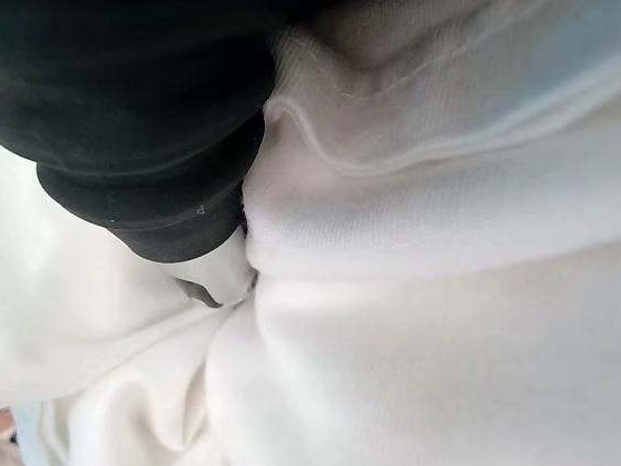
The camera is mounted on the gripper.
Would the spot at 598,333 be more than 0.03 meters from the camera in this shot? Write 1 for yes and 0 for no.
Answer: 1
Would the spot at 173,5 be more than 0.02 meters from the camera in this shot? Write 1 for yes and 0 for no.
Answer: 1
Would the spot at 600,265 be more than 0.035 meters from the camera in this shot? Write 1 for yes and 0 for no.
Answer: 1
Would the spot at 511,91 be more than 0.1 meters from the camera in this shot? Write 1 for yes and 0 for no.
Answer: 0
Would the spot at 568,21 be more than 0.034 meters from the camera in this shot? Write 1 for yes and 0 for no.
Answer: 1
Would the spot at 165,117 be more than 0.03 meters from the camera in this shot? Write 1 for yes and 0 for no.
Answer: 1
